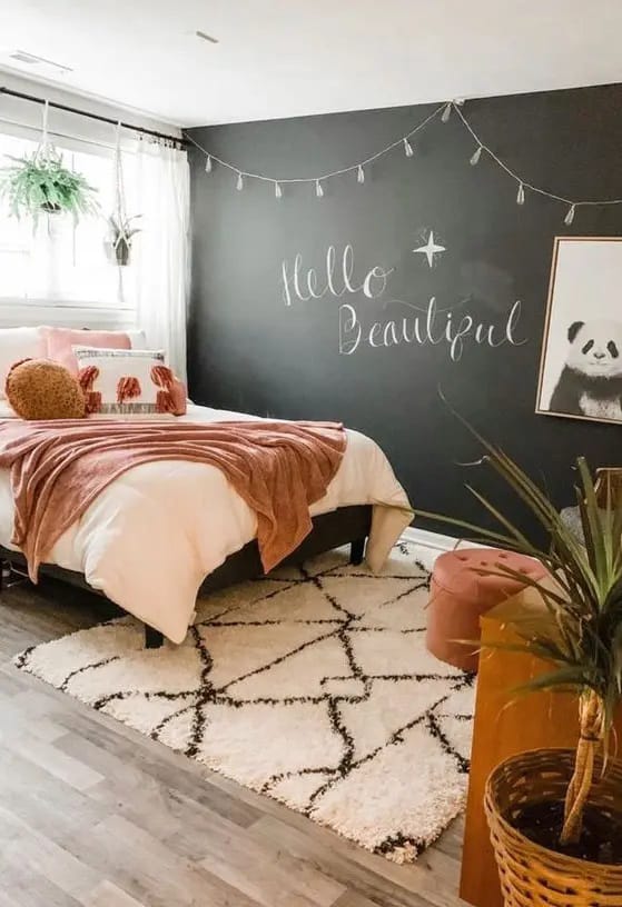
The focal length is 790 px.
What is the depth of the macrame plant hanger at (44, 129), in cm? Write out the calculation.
Opposite edges: (44, 100), (44, 159)
True size ≈ 33.0 cm
Size in the image = 159 − 100 = 59 px
Distance = focal length × true size / size in the image = 790 × 33.0 / 59 = 441.9 cm
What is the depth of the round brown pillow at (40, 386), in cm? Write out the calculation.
Opposite edges: (5, 391), (83, 391)
True size ≈ 35.8 cm
Size in the image = 83 − 5 = 78 px
Distance = focal length × true size / size in the image = 790 × 35.8 / 78 = 362.6 cm
